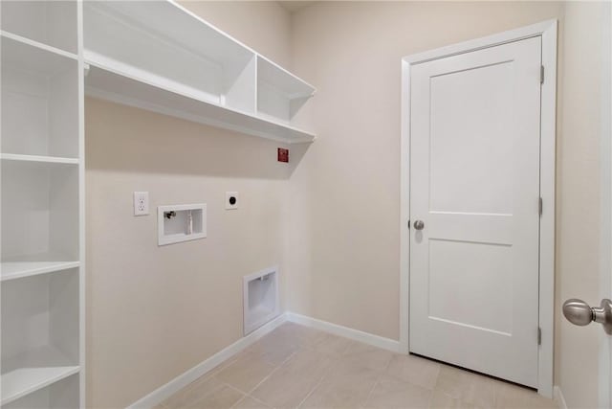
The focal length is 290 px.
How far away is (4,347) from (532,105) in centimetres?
271

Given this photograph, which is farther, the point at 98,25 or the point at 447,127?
the point at 447,127

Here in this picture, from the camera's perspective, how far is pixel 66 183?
1084 mm

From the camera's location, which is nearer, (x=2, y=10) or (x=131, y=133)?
(x=2, y=10)

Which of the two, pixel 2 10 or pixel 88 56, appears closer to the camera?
pixel 2 10

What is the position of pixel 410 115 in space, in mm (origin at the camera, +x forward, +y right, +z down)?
(2037, 737, -626)

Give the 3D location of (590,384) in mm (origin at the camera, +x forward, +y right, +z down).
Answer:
(1074, 1056, 668)

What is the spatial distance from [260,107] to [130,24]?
98 centimetres

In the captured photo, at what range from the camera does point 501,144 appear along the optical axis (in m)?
1.75

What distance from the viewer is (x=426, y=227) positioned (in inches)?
79.4

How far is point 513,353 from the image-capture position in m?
1.77

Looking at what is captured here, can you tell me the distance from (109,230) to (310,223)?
1.51 meters

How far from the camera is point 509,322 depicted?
1784 mm

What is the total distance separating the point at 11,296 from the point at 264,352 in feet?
5.05

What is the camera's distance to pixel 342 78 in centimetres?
233

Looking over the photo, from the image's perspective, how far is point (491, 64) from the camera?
1774 mm

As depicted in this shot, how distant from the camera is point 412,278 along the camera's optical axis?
2.08 meters

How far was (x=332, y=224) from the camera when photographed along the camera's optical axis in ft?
7.95

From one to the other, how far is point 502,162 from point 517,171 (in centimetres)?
10

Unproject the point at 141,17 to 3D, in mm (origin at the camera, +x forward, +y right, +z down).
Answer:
(1404, -801, -905)

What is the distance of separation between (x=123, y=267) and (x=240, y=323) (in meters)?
1.00

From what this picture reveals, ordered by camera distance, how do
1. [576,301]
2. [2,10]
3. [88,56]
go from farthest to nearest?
1. [88,56]
2. [2,10]
3. [576,301]

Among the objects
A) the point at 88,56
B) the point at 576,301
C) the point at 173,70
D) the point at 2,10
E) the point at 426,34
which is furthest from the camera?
the point at 426,34
